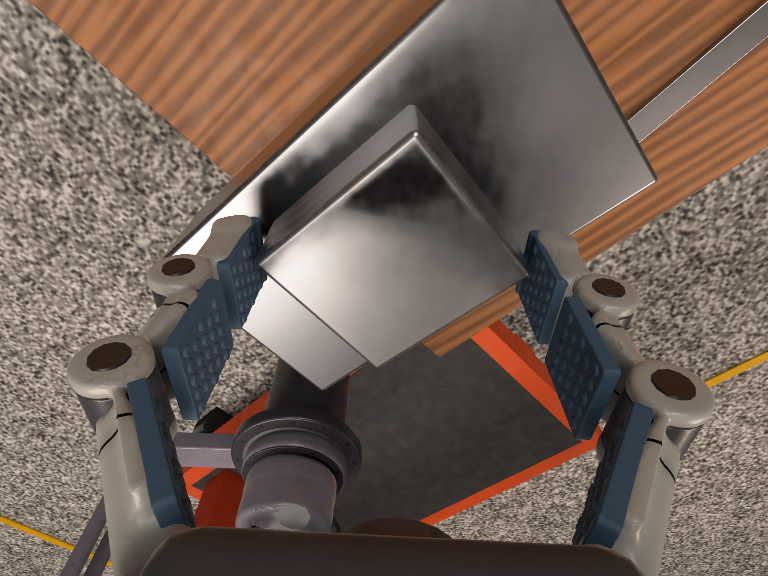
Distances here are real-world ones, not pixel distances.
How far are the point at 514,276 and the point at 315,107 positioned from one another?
8.4cm

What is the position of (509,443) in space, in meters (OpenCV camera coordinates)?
(0.413, 0.511, 1.546)

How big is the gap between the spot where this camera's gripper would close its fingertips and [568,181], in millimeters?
64

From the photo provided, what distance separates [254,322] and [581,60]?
13.9cm

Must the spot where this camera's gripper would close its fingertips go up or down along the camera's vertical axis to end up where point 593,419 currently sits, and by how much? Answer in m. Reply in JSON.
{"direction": "down", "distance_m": 0.033}

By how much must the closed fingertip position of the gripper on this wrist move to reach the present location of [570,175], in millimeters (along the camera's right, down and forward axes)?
(56, -31, 8)

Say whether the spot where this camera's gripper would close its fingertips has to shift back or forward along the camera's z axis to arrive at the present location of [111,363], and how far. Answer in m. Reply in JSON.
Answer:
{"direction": "back", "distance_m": 0.052}

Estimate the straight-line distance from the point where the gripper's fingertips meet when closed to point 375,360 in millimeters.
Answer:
32

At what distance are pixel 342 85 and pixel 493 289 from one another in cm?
7.6

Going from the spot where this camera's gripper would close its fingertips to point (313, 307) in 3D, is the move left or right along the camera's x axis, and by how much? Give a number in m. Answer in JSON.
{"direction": "left", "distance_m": 0.024}

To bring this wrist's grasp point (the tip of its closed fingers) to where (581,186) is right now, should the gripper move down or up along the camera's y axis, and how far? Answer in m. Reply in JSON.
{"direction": "up", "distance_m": 0.028}

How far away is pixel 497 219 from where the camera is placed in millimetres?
140

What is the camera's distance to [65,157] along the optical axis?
131.1 cm

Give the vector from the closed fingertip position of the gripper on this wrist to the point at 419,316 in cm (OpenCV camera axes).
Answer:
(0.8, 1.3, 0.4)

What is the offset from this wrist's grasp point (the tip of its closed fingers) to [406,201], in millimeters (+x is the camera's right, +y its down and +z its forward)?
(3, -18, -17)

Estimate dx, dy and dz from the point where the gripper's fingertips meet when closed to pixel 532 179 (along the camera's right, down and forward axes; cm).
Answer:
(4.4, -3.0, 0.8)

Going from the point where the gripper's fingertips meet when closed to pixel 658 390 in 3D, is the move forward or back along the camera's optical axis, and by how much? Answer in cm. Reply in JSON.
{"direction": "back", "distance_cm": 5.2}

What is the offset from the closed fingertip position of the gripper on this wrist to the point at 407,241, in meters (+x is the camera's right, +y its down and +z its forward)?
(0.004, -0.008, -0.010)

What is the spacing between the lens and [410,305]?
5.59 inches

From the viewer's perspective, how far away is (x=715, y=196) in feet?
4.438
